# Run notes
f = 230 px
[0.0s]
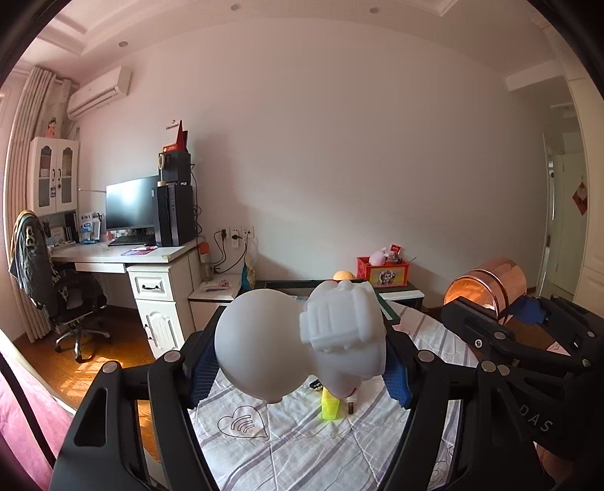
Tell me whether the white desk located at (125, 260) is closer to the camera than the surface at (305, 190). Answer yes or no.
Yes
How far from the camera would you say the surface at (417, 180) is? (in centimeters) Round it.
156 centimetres
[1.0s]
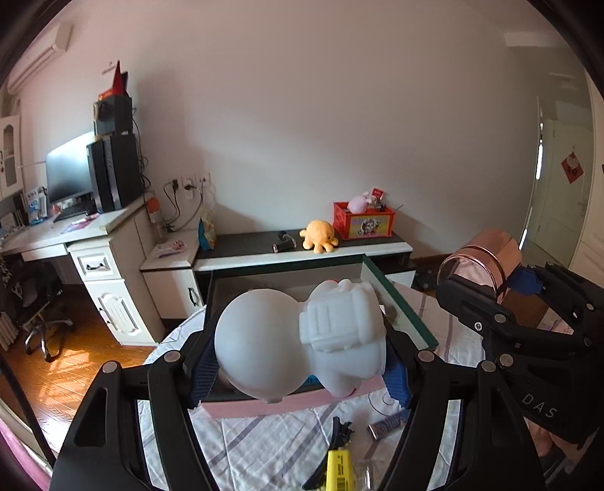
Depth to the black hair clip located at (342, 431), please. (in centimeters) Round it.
19 centimetres
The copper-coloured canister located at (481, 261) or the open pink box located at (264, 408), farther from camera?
The open pink box
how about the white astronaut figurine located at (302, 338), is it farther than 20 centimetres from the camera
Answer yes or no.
No
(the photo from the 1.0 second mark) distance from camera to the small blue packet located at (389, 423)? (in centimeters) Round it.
19 centimetres
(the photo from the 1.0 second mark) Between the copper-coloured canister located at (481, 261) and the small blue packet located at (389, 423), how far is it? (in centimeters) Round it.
21 centimetres
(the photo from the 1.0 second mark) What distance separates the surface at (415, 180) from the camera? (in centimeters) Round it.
145 centimetres
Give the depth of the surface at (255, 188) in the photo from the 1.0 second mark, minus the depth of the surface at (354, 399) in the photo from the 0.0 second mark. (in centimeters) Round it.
102 centimetres
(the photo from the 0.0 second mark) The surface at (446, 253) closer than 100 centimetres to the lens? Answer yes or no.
No
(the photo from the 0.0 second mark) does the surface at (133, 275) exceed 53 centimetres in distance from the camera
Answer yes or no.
Yes
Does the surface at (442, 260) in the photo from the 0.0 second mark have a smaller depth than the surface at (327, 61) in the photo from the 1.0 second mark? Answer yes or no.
No
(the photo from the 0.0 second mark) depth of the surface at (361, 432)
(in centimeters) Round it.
23 centimetres
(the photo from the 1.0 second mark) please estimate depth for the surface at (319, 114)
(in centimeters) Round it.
117 centimetres
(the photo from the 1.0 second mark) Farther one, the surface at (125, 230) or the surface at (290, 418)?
The surface at (125, 230)
